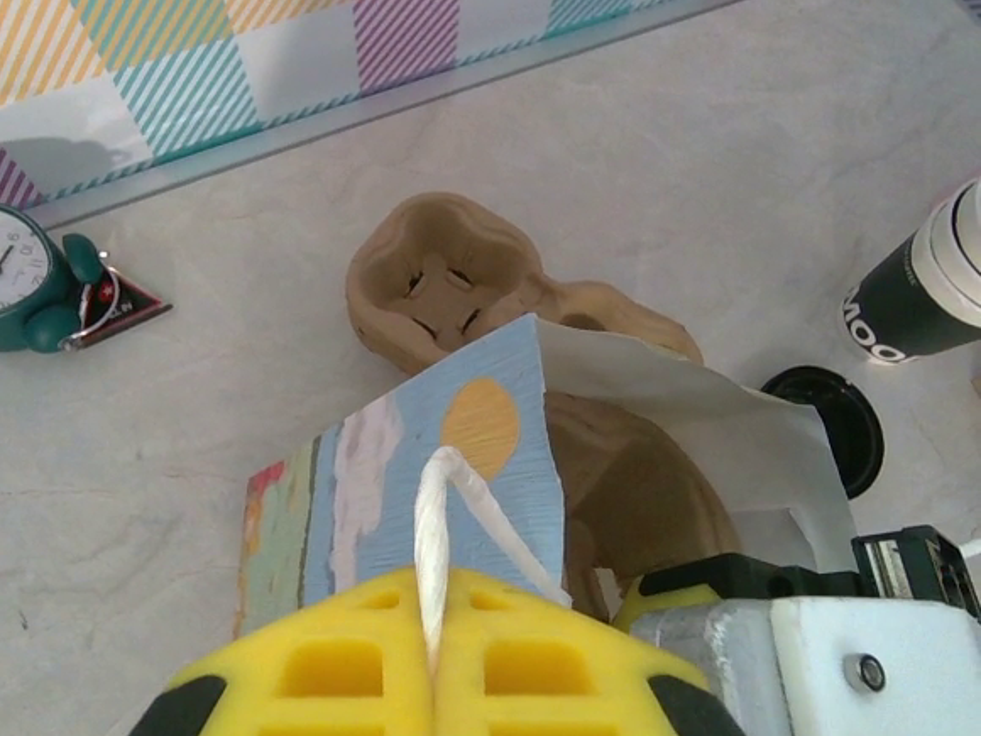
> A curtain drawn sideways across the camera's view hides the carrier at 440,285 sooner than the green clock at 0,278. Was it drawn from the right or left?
Right.
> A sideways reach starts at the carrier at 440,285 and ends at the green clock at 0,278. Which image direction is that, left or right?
Left.
